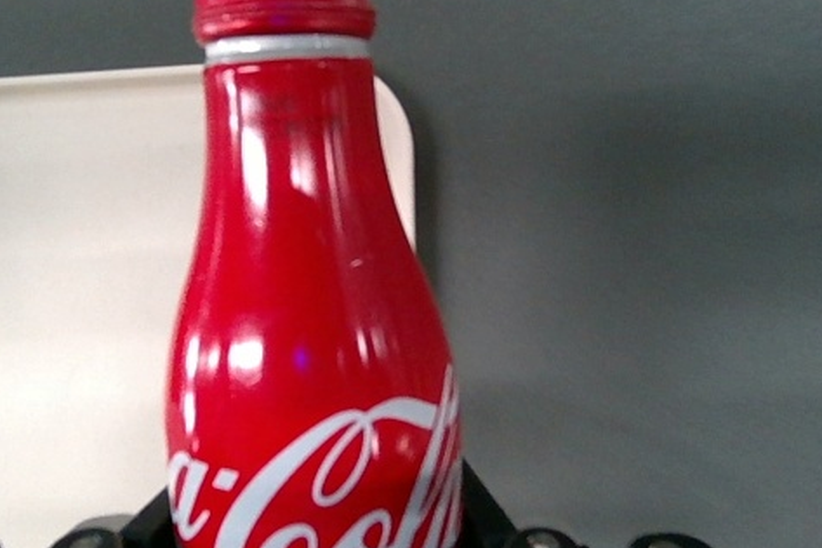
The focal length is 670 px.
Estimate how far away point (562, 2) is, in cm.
23.5
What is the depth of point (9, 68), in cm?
27.3
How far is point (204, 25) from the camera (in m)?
0.10
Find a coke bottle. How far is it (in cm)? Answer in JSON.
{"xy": [315, 411], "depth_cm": 9.5}
